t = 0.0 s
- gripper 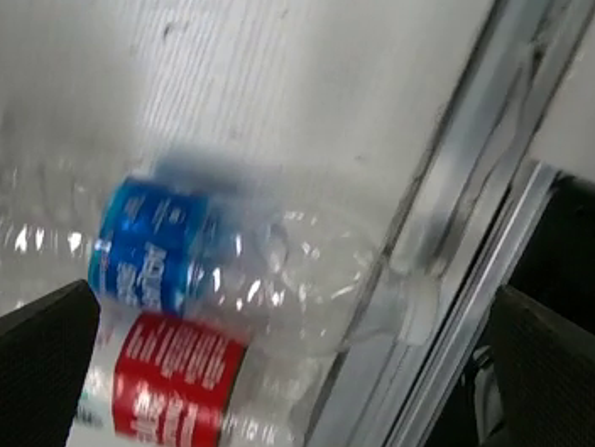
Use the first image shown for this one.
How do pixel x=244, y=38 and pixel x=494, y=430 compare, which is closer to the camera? pixel x=494, y=430
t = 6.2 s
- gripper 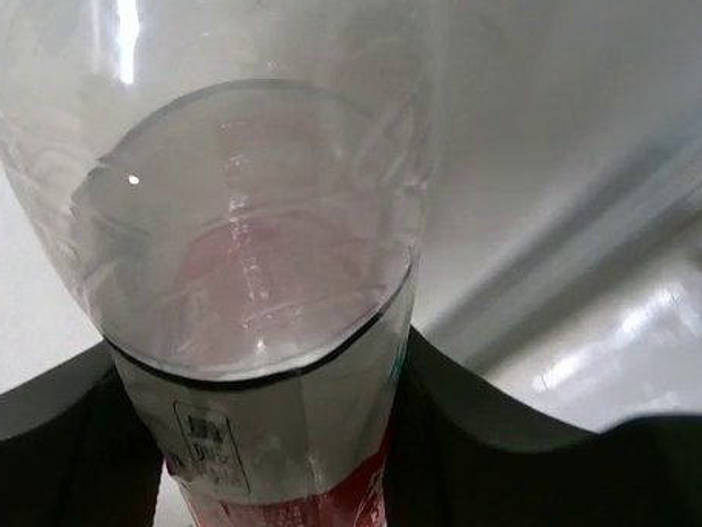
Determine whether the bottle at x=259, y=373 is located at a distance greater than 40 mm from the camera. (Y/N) Y
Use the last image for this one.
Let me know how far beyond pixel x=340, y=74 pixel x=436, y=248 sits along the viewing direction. approximately 51 mm
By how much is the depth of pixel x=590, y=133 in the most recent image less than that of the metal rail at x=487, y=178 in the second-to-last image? 141 mm
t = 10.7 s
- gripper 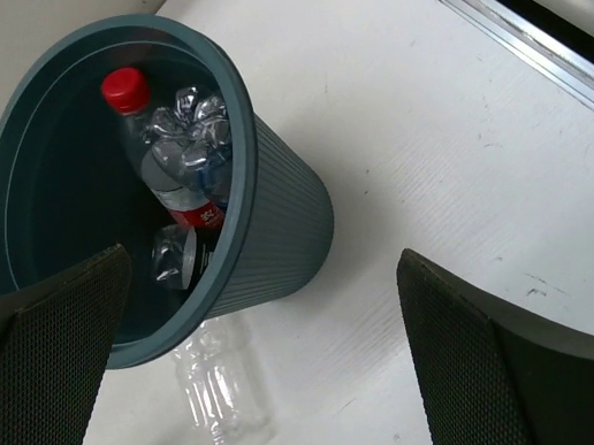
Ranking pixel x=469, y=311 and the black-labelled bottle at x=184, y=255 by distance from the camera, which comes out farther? the black-labelled bottle at x=184, y=255
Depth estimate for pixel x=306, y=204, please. approximately 386 mm
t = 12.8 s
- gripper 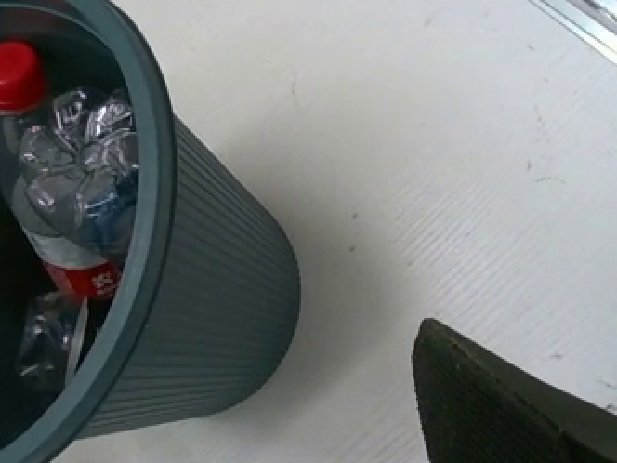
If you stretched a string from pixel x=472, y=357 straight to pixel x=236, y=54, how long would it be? approximately 455 mm
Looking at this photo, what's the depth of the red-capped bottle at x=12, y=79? approximately 328 mm
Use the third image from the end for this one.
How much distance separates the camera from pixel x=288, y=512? approximately 105 mm
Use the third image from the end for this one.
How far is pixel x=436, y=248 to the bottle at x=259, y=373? approximately 131 mm
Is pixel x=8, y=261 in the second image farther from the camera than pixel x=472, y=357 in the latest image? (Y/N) Y
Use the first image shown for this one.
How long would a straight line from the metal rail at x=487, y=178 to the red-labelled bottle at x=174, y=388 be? approximately 172 mm
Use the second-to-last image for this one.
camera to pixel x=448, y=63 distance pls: approximately 446 mm
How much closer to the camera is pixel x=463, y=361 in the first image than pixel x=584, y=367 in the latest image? 96 mm
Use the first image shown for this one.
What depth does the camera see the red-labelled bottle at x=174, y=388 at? approximately 293 mm
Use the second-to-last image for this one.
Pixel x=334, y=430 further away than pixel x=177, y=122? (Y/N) Y
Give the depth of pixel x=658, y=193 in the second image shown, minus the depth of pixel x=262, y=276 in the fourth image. -228 mm
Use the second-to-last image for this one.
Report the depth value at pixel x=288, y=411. approximately 469 mm
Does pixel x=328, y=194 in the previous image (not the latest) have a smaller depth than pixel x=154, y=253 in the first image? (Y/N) N
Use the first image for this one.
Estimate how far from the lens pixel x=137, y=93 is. approximately 312 mm
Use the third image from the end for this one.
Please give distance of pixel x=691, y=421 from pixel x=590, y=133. approximately 147 mm
